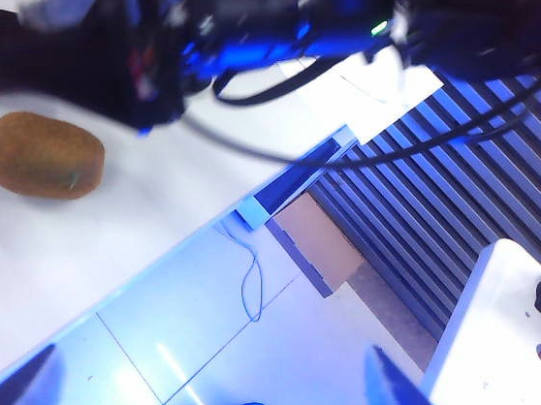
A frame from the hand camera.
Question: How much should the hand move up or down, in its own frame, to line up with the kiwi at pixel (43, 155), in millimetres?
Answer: Down by 36 mm

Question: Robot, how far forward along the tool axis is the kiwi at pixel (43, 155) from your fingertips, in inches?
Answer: 6.5 in

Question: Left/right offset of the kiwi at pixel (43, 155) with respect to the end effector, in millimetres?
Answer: Left by 116 mm

